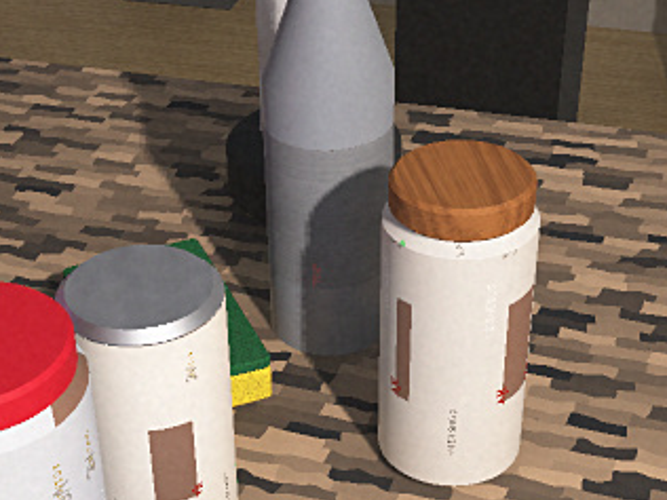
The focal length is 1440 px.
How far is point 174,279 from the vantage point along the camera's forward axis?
555 mm

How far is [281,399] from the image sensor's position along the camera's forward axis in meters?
0.685

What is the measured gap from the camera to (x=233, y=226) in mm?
814

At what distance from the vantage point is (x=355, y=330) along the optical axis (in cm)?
70.9

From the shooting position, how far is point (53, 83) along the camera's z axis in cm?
96.9

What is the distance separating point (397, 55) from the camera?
210.2 cm

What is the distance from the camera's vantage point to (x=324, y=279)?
27.13 inches

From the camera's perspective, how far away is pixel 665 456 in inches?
25.65
